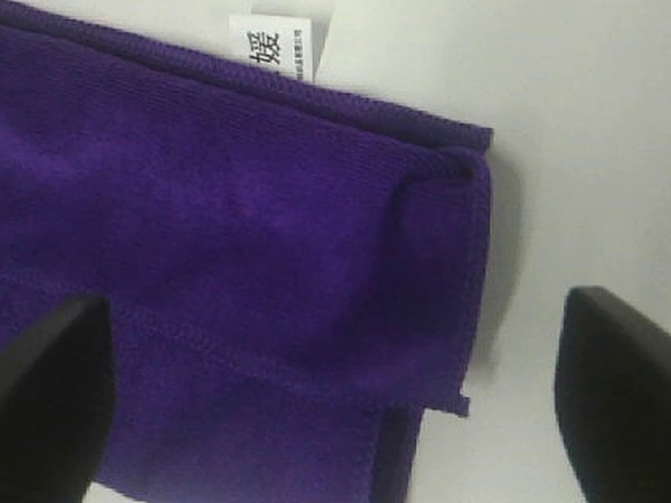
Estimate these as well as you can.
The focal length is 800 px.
Query: Say the depth of the tag at column 279, row 47.
a) 0.352 m b) 0.235 m
Result: b
Query: Measure the sideways offset of the tag at column 279, row 47 from the jaws. [m]
Result: 0.012 m left.
Query: As the gripper's camera sees it, which way, up or down, to aim at the tag at column 279, row 47?
a) down b) up
Result: b
